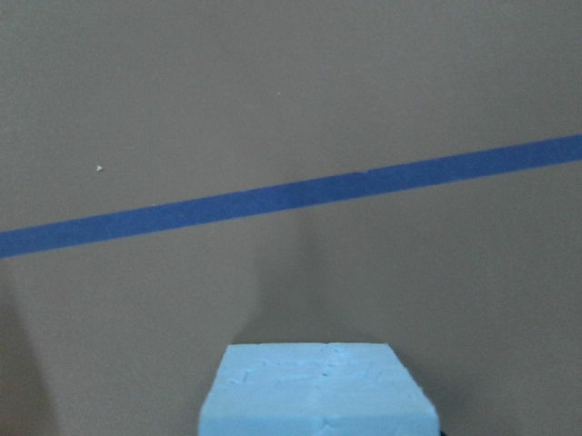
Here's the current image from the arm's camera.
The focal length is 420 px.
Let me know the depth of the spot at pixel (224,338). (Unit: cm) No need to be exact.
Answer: Roughly 16 cm.
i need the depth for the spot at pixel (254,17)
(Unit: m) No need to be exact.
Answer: 0.16 m.
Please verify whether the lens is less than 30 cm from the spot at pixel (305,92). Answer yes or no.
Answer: yes
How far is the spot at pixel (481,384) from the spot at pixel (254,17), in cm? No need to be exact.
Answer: 17 cm
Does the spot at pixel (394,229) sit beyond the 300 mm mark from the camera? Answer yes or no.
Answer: no
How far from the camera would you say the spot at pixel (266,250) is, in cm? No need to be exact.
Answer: Roughly 16 cm from the viewpoint.
